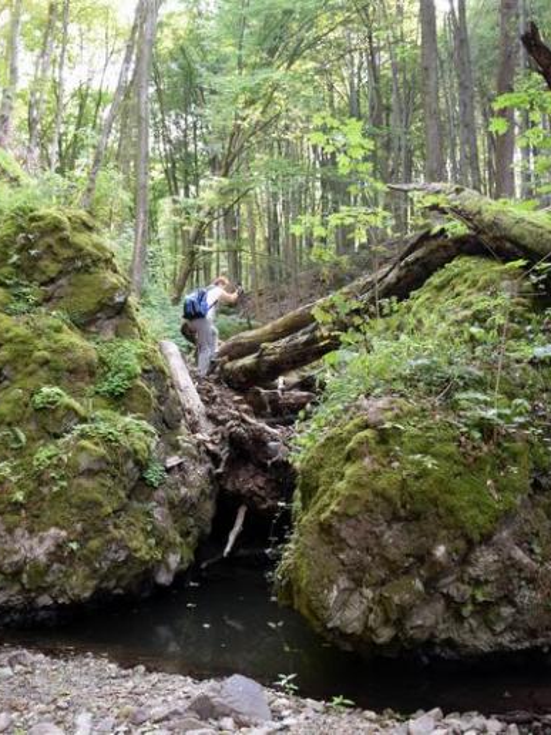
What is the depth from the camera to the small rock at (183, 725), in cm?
397.3
